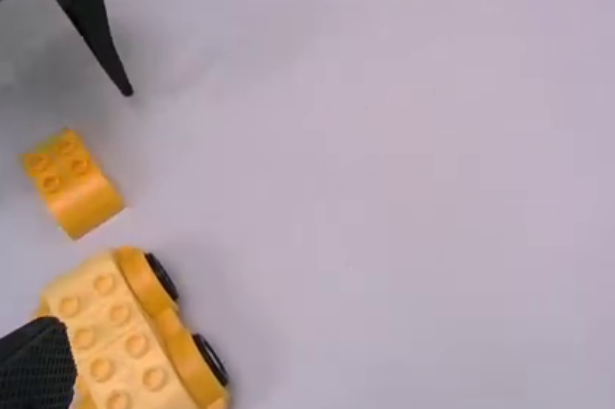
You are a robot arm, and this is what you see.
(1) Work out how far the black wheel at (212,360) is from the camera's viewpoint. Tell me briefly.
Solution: 25.5 cm.
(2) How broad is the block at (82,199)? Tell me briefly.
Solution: Close to 3.1 cm.
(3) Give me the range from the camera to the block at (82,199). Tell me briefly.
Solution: 29.7 cm or so.
